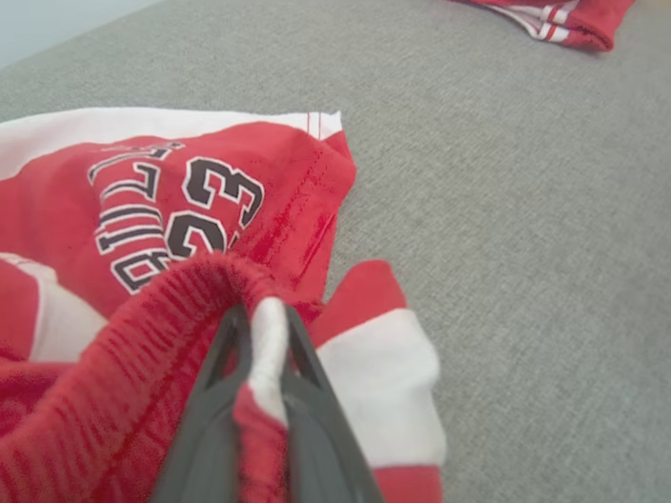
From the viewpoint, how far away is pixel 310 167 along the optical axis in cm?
18.5

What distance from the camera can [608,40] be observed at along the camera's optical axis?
32.4cm

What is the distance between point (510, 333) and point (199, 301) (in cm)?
11.6

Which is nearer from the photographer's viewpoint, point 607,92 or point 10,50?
point 607,92

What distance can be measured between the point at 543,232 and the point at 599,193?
0.05 meters

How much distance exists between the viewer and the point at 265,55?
10.35 inches

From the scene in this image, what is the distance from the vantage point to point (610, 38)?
1.060ft

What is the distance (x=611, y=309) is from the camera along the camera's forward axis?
0.19 m

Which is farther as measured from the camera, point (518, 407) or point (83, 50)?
point (83, 50)

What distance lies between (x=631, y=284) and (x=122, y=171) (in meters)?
0.20

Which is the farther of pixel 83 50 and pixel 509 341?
pixel 83 50

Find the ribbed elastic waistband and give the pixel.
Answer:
(62, 390)

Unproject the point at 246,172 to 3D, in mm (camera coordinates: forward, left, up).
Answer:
(155, 30, 26)

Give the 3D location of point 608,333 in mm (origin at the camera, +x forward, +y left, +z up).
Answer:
(185, -99, -31)

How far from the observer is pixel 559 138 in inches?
10.19

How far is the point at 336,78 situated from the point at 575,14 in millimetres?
169

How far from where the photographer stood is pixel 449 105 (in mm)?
258

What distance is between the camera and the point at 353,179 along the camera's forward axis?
194 millimetres
